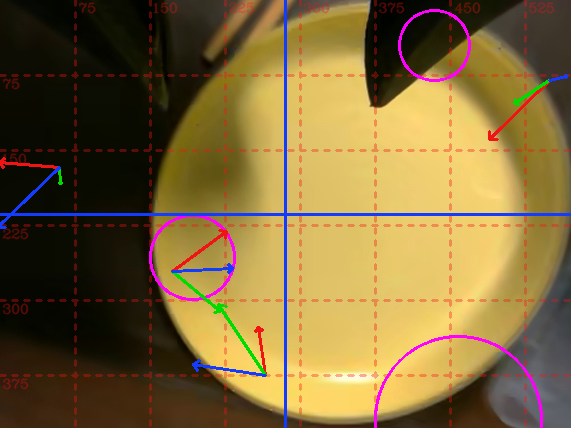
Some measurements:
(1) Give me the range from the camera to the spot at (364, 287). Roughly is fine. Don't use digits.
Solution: Eight inches
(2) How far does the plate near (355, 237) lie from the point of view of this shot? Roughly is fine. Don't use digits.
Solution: Seven inches
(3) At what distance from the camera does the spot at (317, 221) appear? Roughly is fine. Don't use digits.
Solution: Seven inches
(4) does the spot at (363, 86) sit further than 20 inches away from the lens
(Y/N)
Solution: N
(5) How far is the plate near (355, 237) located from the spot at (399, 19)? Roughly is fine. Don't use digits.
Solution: Five inches
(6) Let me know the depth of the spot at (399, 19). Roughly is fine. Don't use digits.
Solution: Three inches
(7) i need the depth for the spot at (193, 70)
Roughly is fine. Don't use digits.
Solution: Six inches
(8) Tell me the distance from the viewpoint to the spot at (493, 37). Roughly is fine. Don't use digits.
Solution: Seven inches
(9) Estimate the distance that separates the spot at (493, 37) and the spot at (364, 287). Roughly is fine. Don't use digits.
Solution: Five inches
